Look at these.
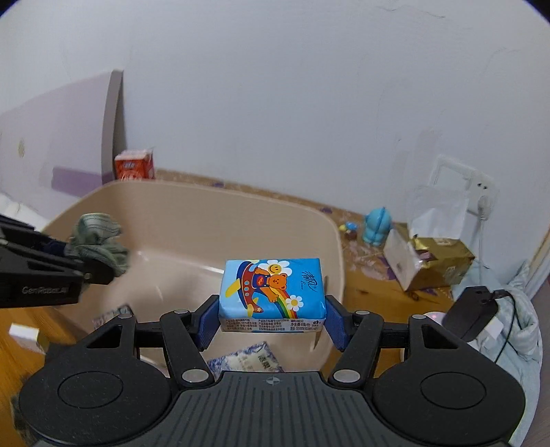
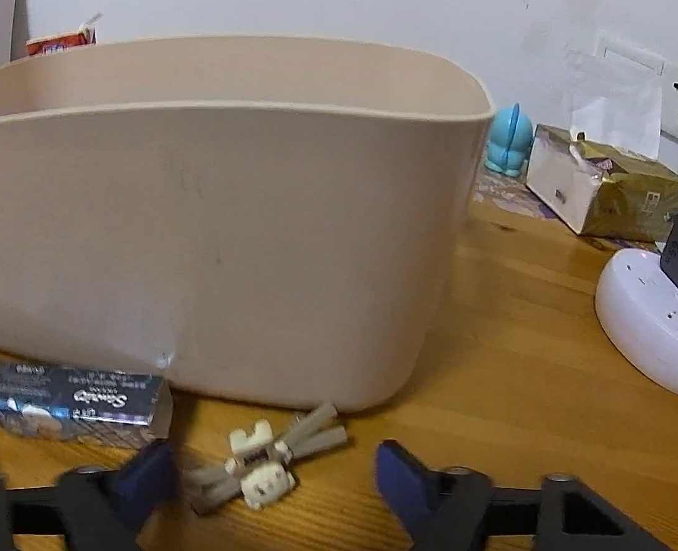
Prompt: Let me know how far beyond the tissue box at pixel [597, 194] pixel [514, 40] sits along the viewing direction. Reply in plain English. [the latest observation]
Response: From the camera, pixel [514, 40] is more distant than the tissue box at pixel [597, 194] by 13.0 centimeters.

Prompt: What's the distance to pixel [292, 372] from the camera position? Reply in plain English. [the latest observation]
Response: The image puts pixel [292, 372] at a depth of 15.4 centimeters.

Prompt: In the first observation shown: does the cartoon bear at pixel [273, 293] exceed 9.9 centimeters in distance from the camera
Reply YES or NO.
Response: YES

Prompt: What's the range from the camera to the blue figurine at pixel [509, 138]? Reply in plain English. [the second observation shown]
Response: The distance between the lens and the blue figurine at pixel [509, 138] is 41.7 centimeters.

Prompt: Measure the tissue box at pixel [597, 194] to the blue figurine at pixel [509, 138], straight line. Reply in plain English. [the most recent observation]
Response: The vector from the tissue box at pixel [597, 194] to the blue figurine at pixel [509, 138] has a length of 11.8 centimeters.

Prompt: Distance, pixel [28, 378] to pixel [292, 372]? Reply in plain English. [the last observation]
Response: The actual distance between pixel [28, 378] and pixel [292, 372] is close to 10.0 centimeters.

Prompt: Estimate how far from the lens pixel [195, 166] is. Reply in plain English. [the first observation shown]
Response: Seen from the camera, pixel [195, 166] lies at a depth of 59.3 centimeters.

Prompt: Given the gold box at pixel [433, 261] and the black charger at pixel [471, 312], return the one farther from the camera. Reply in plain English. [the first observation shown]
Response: Of the gold box at pixel [433, 261] and the black charger at pixel [471, 312], the more distant from the viewpoint is the gold box.

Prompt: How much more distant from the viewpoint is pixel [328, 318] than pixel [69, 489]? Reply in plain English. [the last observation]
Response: Subtracting the depth of pixel [69, 489] from that of pixel [328, 318] gives 6.4 centimeters.

